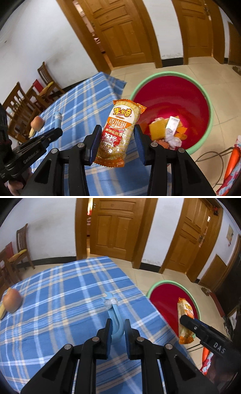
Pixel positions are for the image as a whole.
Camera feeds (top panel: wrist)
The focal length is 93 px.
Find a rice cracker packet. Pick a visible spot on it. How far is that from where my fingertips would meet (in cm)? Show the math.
Where the fingertips would meet: at (119, 128), depth ~ 12.9 cm
Rice cracker packet: at (120, 132), depth ~ 10.6 cm
Ahead = object depth - fingertip depth = 10.6 - 12.9 = -2.3 cm
Right of the fingertips ~ 0.1 cm
Down from the fingertips ~ -0.1 cm
Straight-line distance = sqrt(ahead**2 + right**2 + down**2) = sqrt((-2.3)**2 + 0.1**2 + (-0.1)**2) = 2.3 cm
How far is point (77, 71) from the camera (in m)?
1.479
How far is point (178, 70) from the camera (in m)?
1.012
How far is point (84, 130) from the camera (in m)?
0.227
